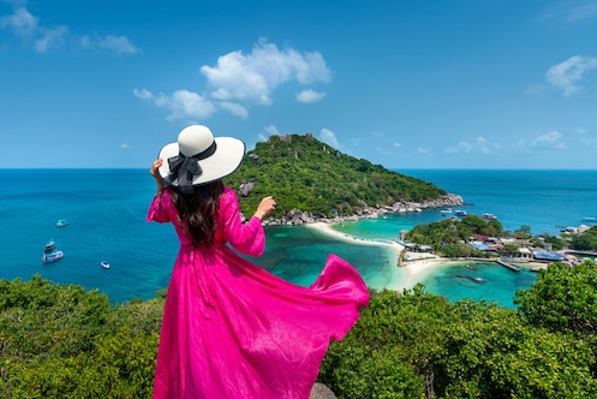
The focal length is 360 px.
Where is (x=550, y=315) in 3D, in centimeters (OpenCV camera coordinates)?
(632, 292, 883)

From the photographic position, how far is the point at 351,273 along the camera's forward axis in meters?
3.96

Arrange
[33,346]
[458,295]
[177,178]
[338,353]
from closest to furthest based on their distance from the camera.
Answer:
[177,178] < [338,353] < [33,346] < [458,295]

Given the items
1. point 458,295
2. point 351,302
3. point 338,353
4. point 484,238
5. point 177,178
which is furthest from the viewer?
point 484,238

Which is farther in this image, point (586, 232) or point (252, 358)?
point (586, 232)

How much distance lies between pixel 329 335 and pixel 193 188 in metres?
1.80

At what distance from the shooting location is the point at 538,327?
897cm

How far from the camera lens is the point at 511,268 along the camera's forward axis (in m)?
42.5

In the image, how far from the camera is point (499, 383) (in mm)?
7004

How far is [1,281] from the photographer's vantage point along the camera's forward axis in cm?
1881

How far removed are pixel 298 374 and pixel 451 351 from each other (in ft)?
21.4

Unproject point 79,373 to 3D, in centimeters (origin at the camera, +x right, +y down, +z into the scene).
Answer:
(-452, 361, 741)

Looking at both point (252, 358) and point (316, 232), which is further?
point (316, 232)

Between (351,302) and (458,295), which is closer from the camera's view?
(351,302)

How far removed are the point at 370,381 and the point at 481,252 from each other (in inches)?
1841

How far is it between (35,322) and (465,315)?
16907 mm

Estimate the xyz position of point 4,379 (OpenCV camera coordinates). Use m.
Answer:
(-3.09, 1.89, 3.77)

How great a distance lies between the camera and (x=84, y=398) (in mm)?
6453

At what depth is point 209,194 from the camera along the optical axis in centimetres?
294

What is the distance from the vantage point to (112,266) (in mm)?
44698

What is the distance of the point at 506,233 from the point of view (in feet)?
193

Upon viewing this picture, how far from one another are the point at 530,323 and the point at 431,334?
2521 mm

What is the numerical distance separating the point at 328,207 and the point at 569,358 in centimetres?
6707
